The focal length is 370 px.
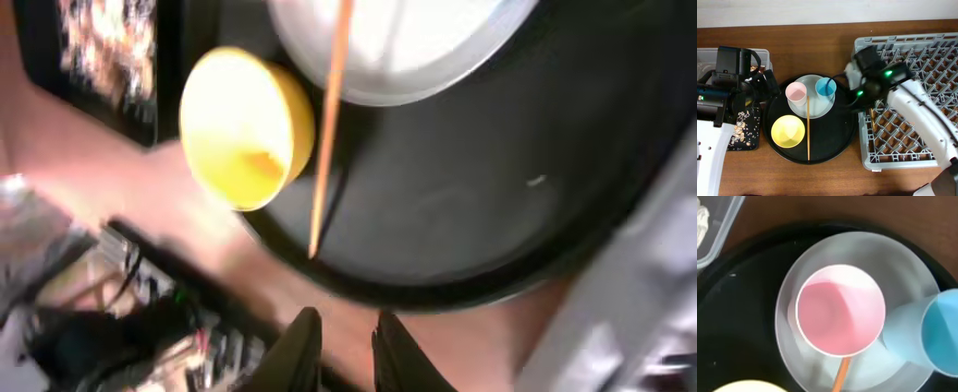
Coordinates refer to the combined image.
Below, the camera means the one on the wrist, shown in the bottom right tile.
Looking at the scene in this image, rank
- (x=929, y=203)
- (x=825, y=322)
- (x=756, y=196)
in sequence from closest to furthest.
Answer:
(x=825, y=322)
(x=756, y=196)
(x=929, y=203)

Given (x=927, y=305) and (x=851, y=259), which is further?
(x=851, y=259)

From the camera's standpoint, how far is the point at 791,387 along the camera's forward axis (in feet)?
1.226

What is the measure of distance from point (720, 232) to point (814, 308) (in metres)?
0.126

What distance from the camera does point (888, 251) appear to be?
411 mm

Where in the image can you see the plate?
(886, 378)

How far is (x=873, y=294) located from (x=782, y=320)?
103 mm

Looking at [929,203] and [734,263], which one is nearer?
[734,263]

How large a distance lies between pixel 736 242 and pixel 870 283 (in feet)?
0.485

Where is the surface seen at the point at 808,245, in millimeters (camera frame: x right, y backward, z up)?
(-22, -396, 51)

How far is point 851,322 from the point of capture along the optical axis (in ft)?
1.047

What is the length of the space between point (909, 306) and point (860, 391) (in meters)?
0.103

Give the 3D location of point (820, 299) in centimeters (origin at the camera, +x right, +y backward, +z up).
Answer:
(-0.7, -32.3, -0.5)

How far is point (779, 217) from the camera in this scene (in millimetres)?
393

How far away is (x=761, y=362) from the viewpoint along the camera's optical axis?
0.366 m

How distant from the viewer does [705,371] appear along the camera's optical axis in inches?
13.59

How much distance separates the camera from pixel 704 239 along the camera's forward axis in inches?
13.85

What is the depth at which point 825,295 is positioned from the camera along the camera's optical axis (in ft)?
1.062
